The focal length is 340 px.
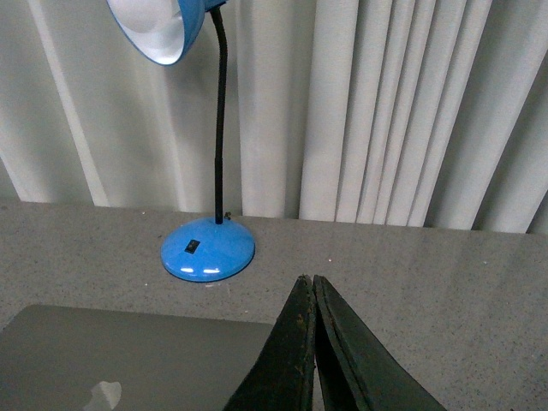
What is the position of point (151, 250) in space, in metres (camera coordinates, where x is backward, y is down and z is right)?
(-0.521, 0.062, -0.189)

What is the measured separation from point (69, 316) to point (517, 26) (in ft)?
2.137

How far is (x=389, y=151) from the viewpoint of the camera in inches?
20.30

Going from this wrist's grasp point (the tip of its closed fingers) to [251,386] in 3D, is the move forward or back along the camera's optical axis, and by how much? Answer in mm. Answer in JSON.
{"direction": "back", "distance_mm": 41}

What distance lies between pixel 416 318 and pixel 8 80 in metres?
0.683

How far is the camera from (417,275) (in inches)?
19.12

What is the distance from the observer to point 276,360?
6.6 cm

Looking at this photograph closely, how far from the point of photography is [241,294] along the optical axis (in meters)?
0.448

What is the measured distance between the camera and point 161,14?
0.319 metres

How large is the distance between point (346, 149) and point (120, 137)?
1.232 ft

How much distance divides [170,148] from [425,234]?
443mm

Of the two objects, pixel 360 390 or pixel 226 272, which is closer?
pixel 360 390

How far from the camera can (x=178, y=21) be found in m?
0.329

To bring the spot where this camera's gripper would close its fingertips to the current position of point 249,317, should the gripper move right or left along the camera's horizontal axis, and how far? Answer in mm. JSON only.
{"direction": "left", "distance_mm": 38}

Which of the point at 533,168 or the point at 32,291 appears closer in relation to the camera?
the point at 32,291

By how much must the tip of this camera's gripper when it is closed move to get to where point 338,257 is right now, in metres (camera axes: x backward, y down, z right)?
(-0.414, 0.049, 0.089)

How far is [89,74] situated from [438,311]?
23.08 inches

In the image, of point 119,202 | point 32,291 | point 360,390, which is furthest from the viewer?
point 119,202

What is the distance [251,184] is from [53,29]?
34.5 cm

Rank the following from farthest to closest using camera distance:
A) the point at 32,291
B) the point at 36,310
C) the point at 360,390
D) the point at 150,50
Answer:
the point at 32,291
the point at 36,310
the point at 150,50
the point at 360,390

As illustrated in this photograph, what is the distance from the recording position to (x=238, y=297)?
444 millimetres

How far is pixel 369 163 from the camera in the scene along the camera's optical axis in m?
0.527

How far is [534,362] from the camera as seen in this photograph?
1.213 ft

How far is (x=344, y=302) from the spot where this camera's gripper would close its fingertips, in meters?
0.018

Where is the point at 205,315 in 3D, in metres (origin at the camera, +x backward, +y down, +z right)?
(-0.418, 0.130, -0.085)

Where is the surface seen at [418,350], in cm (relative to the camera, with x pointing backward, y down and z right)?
(-38.1, 15.9, 16.2)

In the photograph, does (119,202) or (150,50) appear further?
(119,202)
